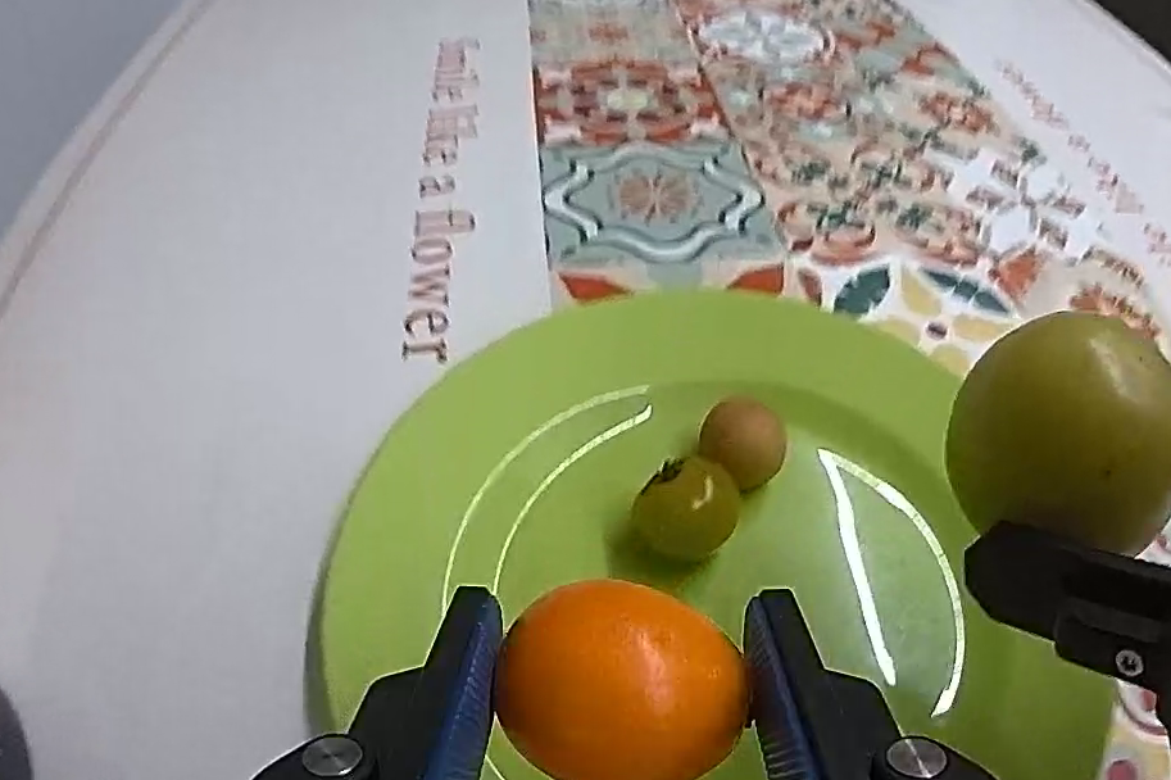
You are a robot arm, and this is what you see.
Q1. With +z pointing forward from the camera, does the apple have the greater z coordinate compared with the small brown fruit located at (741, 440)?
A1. no

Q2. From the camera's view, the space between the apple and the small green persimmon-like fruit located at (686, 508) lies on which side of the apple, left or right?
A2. left

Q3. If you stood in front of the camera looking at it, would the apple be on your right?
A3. no

